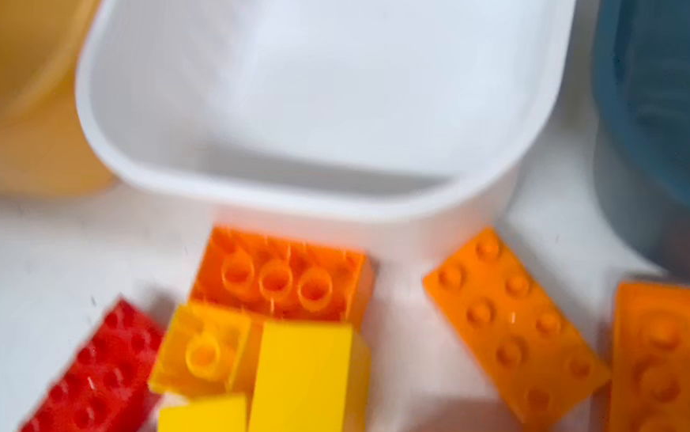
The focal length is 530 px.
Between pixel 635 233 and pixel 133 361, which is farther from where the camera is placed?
pixel 133 361

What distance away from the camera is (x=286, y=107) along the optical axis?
0.847ft

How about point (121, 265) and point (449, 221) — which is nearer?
point (449, 221)

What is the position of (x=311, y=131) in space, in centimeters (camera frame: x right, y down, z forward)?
(-1.4, -3.3, 24.9)

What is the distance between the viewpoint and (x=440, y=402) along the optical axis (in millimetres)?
187

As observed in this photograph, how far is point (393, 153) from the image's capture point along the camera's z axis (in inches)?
9.19

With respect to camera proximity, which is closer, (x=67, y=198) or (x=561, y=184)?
(x=561, y=184)

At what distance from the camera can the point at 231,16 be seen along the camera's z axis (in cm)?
27.7

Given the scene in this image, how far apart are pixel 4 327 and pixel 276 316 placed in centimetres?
13.9

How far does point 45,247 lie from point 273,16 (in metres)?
0.151

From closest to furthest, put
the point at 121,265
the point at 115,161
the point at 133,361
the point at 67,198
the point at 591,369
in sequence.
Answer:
the point at 591,369
the point at 115,161
the point at 133,361
the point at 121,265
the point at 67,198

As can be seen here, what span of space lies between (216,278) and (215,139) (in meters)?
0.072

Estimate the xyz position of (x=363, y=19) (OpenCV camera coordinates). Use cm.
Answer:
(1.0, -8.4, 26.9)

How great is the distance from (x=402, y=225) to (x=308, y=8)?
156 millimetres

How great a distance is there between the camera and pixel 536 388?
0.162 meters

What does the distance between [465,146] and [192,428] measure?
14.7cm

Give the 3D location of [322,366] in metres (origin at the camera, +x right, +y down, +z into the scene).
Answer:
(-0.007, 0.047, 0.171)

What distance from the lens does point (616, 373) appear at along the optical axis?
0.164 m

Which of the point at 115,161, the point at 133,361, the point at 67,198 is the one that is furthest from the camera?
the point at 67,198

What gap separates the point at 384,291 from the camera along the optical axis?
0.691ft

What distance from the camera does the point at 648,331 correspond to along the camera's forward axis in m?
0.170

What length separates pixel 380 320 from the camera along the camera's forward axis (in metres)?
0.206

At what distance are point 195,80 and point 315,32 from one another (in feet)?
0.200
